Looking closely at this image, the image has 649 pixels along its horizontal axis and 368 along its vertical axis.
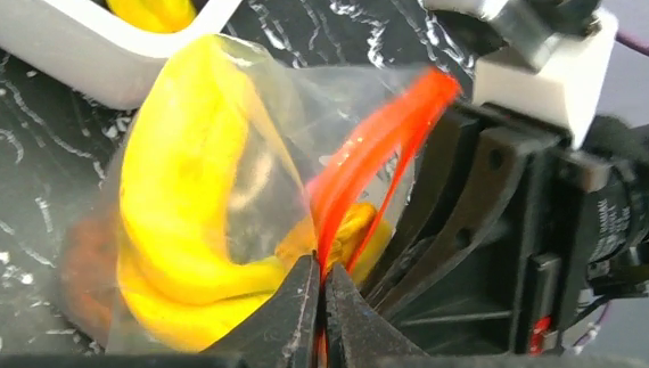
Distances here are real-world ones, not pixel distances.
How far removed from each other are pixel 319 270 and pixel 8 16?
30.8 cm

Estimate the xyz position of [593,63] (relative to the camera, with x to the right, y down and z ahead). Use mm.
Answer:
(97, -43, 177)

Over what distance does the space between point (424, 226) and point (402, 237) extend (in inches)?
0.46

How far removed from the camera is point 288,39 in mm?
523

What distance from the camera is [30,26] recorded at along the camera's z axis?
322 mm

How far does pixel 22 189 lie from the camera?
363 mm

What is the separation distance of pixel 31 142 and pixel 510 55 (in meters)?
0.350

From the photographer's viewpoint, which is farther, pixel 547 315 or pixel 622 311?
pixel 622 311

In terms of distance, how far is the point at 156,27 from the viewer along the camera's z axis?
1.202 ft

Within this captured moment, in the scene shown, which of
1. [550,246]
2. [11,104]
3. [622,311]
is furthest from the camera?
[622,311]

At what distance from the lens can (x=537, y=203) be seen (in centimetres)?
18.2

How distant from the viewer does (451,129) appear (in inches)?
7.94

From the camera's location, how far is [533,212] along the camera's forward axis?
0.182 meters

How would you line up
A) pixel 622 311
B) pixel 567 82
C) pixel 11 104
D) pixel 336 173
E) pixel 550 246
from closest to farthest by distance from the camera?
pixel 336 173 < pixel 567 82 < pixel 550 246 < pixel 11 104 < pixel 622 311

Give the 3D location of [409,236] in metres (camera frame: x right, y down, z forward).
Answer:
(0.036, 0.022, 0.208)

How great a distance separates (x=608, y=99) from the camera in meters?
0.723

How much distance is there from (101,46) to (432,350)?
26.3cm

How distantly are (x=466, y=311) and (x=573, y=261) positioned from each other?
0.152 ft

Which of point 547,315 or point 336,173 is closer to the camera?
point 336,173

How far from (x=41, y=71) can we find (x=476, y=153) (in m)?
0.360

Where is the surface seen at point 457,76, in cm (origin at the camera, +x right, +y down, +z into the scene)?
(16.9, -13.6, 63.2)

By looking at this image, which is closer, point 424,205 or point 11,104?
point 424,205

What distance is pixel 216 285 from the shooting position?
0.173 m
